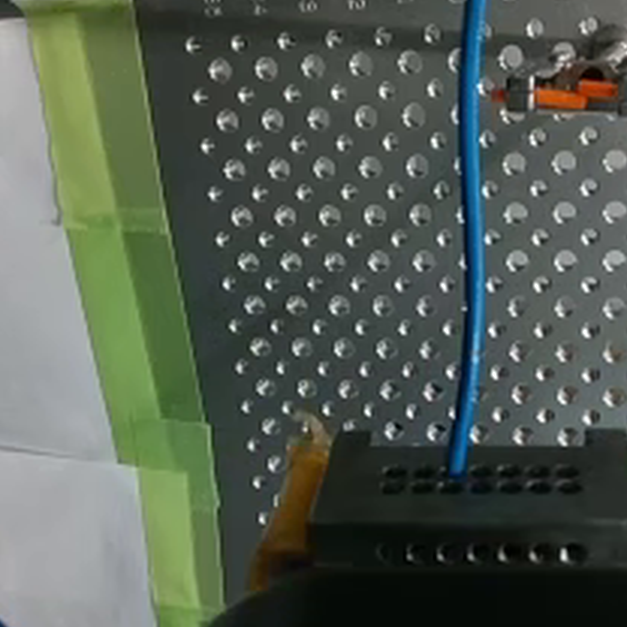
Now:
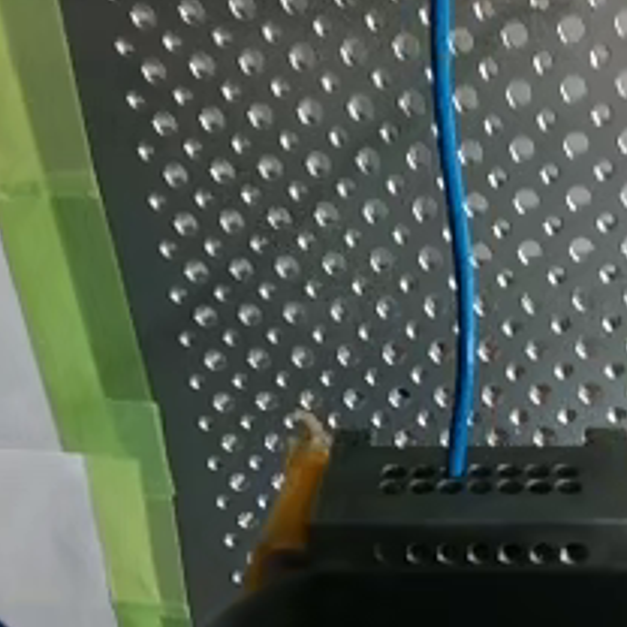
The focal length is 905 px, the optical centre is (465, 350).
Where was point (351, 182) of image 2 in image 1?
[403, 233]
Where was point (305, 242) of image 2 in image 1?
[358, 285]
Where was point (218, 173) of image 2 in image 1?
[281, 218]
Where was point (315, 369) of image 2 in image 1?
[358, 400]
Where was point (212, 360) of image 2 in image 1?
[263, 387]
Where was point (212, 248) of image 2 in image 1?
[271, 286]
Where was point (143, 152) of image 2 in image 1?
[212, 195]
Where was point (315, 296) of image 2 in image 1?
[363, 334]
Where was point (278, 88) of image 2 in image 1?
[342, 144]
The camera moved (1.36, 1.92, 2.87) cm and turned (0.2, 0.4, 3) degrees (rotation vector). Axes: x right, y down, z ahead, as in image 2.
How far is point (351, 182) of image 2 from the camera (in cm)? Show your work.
In image 1: (403, 233)
Lens distortion: small
Without the rotation = (403, 233) rotated by (-0.2, -0.4, -3) degrees = (391, 240)
Disparity in y = 240 - 182 = 58 px
Pixels from centre = 240 - 350 = -110 px
Depth = (focal length × move down - pixels from centre × move ahead) / disparity = (905 × 1.92 - (-110) × 2.87) / 58 = (1737.6 - (-315.7)) / 58 = 2053.3 / 58 = 35.4 cm
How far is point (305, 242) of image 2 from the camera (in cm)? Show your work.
In image 1: (358, 285)
Lens distortion: small
Without the rotation = (358, 285) rotated by (-0.2, -0.4, -3) degrees = (348, 294)
Disparity in y = 294 - 242 = 52 px
Pixels from centre = 294 - 350 = -56 px
Depth = (focal length × move down - pixels from centre × move ahead) / disparity = (905 × 1.92 - (-56) × 2.87) / 52 = (1737.6 - (-160.72)) / 52 = 1898.32 / 52 = 36.5 cm
